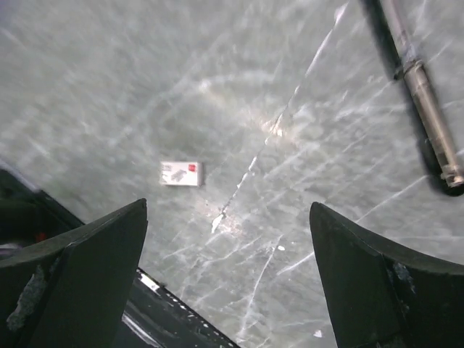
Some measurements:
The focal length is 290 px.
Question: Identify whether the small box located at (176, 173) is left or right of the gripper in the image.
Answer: The lateral correction needed for the small box located at (176, 173) is to the left.

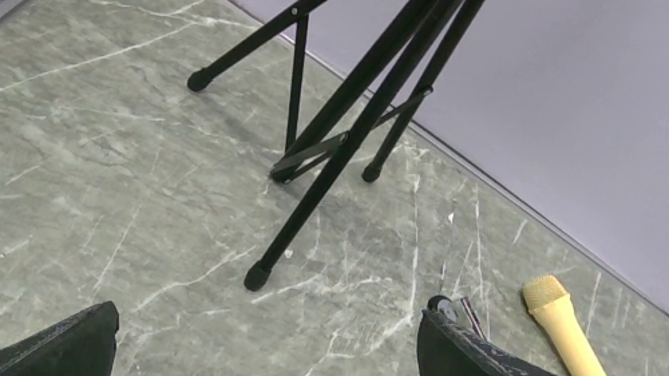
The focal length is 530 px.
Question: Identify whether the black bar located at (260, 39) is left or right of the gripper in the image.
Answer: The lateral correction needed for the black bar located at (260, 39) is to the left.

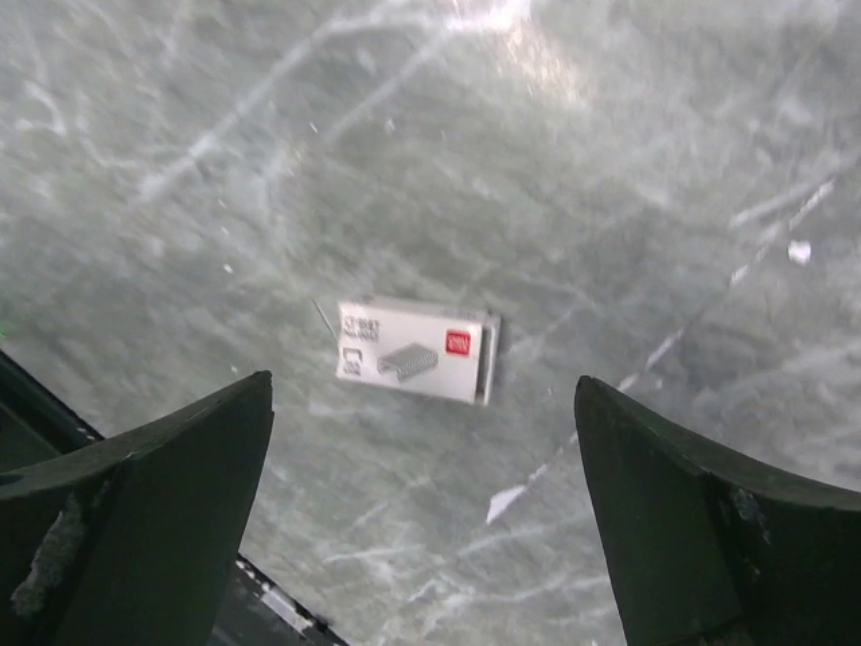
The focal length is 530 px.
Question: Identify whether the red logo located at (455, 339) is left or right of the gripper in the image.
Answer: The lateral correction needed for the red logo located at (455, 339) is to the right.

